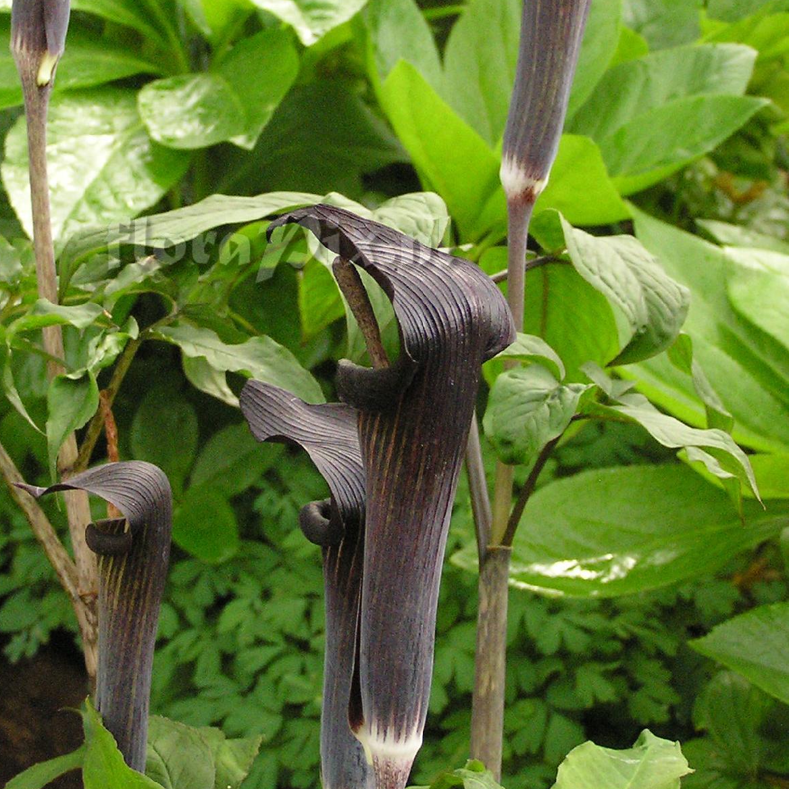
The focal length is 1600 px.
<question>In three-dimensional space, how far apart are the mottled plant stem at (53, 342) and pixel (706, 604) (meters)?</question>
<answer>0.352</answer>
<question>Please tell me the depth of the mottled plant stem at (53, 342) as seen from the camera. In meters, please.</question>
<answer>0.540</answer>
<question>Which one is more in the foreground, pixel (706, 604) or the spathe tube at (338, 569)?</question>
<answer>spathe tube at (338, 569)</answer>
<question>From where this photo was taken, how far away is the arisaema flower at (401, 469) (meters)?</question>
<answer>0.415</answer>
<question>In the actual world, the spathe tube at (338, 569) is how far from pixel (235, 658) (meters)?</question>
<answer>0.280</answer>
